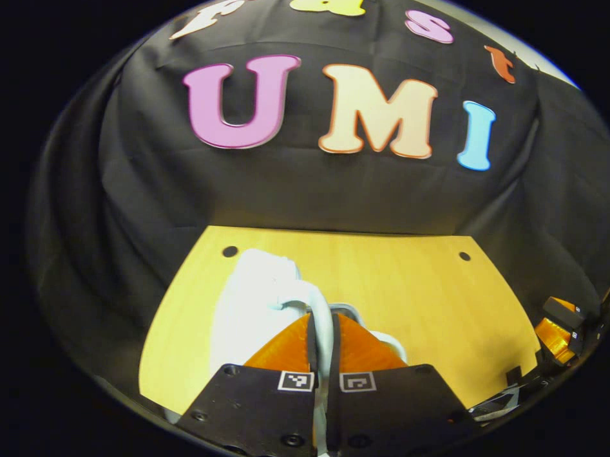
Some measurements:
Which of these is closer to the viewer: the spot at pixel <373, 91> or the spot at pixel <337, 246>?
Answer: the spot at pixel <373, 91>
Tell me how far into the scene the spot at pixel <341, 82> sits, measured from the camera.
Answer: 15.1 inches
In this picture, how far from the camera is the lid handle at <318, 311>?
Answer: 5.2 inches
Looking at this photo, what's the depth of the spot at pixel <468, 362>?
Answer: 11.5 inches
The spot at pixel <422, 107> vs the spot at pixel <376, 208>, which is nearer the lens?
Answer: the spot at pixel <422, 107>
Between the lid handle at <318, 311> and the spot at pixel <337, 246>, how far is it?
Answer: 22.9 inches
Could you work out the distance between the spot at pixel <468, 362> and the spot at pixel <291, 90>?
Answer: 36.2 inches
